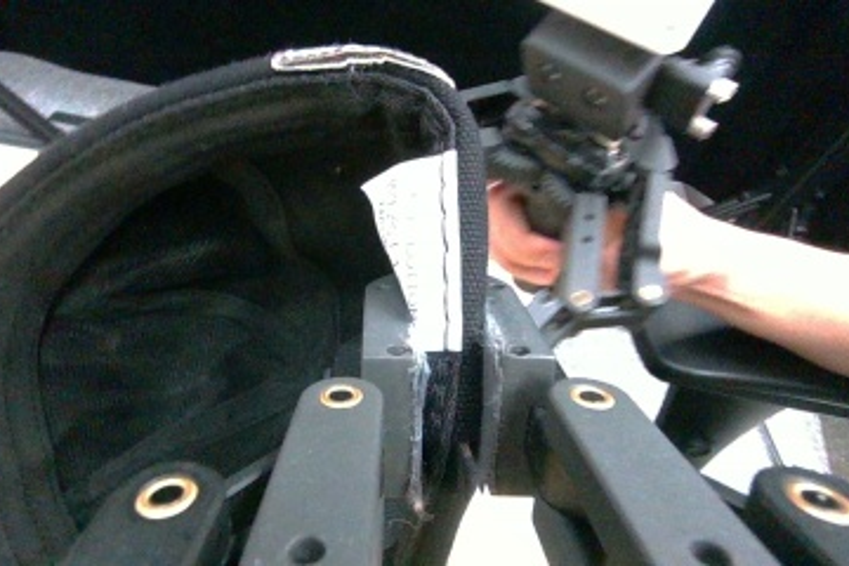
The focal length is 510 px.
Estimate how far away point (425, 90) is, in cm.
8.9
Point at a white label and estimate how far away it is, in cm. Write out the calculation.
Pixel: (411, 194)
Edges: (388, 254), (461, 250)
Size in pixels = sqrt((461 - 388)^2 + (254 - 250)^2) = 73 px
Physical size ≈ 1.3 cm
Distance from the camera = focal length * physical size / size in pixels = 510 * 1.3 / 73 = 9.1 cm
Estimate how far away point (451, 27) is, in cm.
116.1
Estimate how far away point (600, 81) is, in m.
0.173
